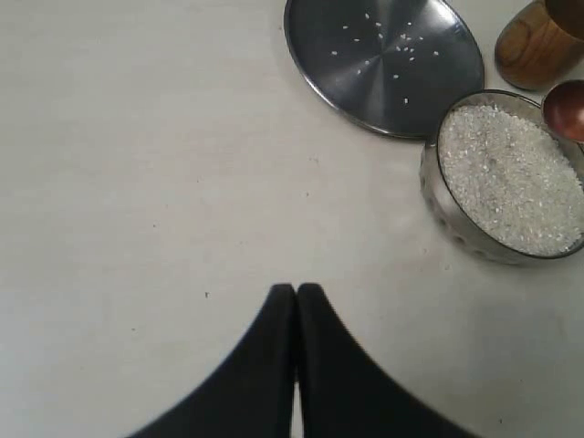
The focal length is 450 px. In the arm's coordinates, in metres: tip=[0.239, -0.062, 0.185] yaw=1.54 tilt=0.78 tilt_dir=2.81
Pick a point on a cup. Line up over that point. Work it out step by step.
Cup: at (540, 46)
Going straight down, the gripper lands at: (207, 352)
Gap right in the picture ≈ 0.273 m
Gap up in the picture ≈ 0.265 m
Picture right, in the arm's axes = (cos(yaw), sin(yaw)) = (cos(1.54), sin(1.54)) = (0.031, 1.000)
Picture up, in the arm's axes = (-sin(yaw), cos(yaw)) = (-1.000, 0.031)
Move = gap right · picture right + gap up · picture up = 0.273 · (0.031, 1.000) + 0.265 · (-1.000, 0.031) = (-0.257, 0.281) m
Goal = tip + move = (0.239, -0.062) + (-0.257, 0.281) = (-0.018, 0.219) m
Distance to move = √((-0.257)² + 0.281²) = 0.381 m
Lined up before the move (within 0.02 m)? 0.381 ≥ 0.02, so no
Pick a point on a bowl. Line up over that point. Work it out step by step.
Bowl: at (449, 213)
Going straight down, the gripper lands at: (207, 352)
Gap right in the picture ≈ 0.158 m
Gap up in the picture ≈ 0.094 m
Picture right, in the arm's axes = (cos(yaw), sin(yaw)) = (cos(1.54), sin(1.54)) = (0.031, 1.000)
Picture up, in the arm's axes = (-sin(yaw), cos(yaw)) = (-1.000, 0.031)
Move = gap right · picture right + gap up · picture up = 0.158 · (0.031, 1.000) + 0.094 · (-1.000, 0.031) = (-0.089, 0.161) m
Goal = tip + move = (0.239, -0.062) + (-0.089, 0.161) = (0.150, 0.099) m
Distance to move = √((-0.089)² + 0.161²) = 0.184 m
Lined up before the move (within 0.02 m)? 0.184 ≥ 0.02, so no
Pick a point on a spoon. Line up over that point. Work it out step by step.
Spoon: at (562, 107)
Going straight down, the gripper lands at: (207, 352)
Gap right in the picture ≈ 0.238 m
Gap up in the picture ≈ 0.172 m
Picture right, in the arm's axes = (cos(yaw), sin(yaw)) = (cos(1.54), sin(1.54)) = (0.031, 1.000)
Picture up, in the arm's axes = (-sin(yaw), cos(yaw)) = (-1.000, 0.031)
Move = gap right · picture right + gap up · picture up = 0.238 · (0.031, 1.000) + 0.172 · (-1.000, 0.031) = (-0.165, 0.243) m
Goal = tip + move = (0.239, -0.062) + (-0.165, 0.243) = (0.074, 0.181) m
Distance to move = √((-0.165)² + 0.243²) = 0.294 m
Lined up before the move (within 0.02 m)? 0.294 ≥ 0.02, so no
